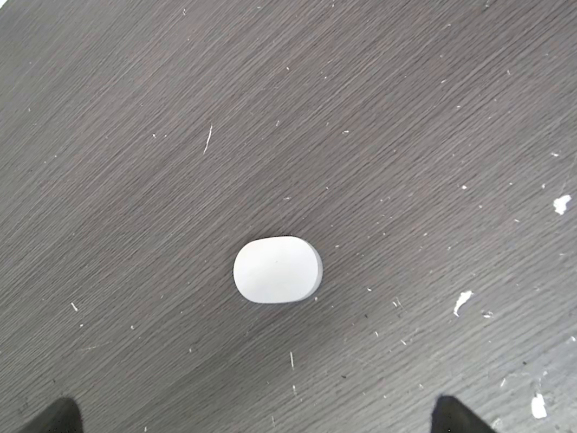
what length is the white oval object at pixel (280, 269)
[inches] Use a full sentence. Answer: Measured along its longest side, the white oval object at pixel (280, 269) is about 2.4 inches.
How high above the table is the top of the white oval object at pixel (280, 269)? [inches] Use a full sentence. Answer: Measured up from the table, the highest point of the white oval object at pixel (280, 269) is at 1.0 inches.
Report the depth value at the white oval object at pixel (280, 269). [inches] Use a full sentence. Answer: The white oval object at pixel (280, 269) sits 9.4 inches from the camera.
